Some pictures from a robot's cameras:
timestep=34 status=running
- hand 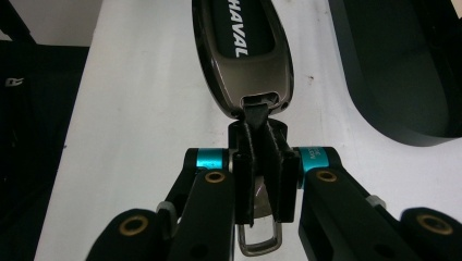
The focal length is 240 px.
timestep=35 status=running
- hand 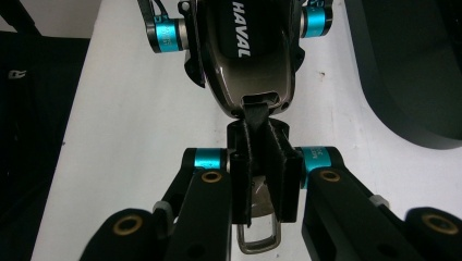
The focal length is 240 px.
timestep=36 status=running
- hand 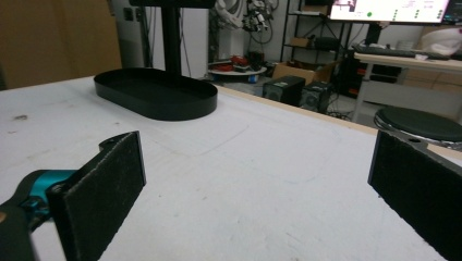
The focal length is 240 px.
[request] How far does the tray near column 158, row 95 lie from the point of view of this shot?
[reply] 0.505 m.
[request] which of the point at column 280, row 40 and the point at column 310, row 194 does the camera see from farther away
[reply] The point at column 280, row 40.
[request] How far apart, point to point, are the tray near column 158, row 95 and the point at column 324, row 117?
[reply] 0.350 m.
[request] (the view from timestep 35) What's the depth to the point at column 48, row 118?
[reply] 0.394 m.
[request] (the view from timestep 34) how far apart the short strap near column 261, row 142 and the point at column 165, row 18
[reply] 0.264 m.
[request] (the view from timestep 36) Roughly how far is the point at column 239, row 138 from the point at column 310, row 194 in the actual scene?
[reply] 0.135 m.
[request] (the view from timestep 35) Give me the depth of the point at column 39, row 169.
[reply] 0.361 m.
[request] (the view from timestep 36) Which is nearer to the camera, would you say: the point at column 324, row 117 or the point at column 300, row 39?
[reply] The point at column 324, row 117.
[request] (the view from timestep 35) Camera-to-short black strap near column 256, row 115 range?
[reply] 0.089 m.
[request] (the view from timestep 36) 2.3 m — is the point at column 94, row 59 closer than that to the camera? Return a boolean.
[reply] True
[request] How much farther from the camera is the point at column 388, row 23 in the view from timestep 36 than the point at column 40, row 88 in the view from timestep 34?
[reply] 0.966 m.
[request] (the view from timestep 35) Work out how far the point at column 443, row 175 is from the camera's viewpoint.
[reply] 0.242 m.
